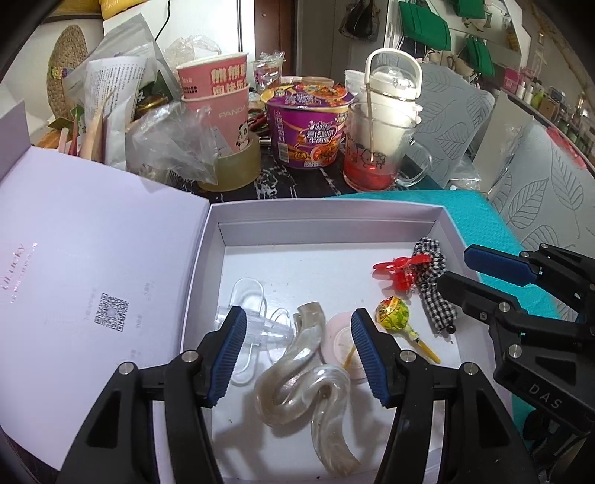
Input: Distance between point (431, 258) and point (402, 149) please
I need it in inches. A rough figure will do. Reply in plain English.
Output: It comes to 6 inches.
Input: Camera distance of point (402, 149), in inches? A rough figure will do. Reply in plain English.
Output: I'd say 9 inches.
Input: What's the depth of point (403, 181) in this frame, in inches? A rough figure will do. Reply in plain English.
Output: Close to 11 inches.
Input: Tell me which of point (112, 337) and point (174, 378) sits nearer to the lens. Reply in plain English.
Output: Point (174, 378) is closest.
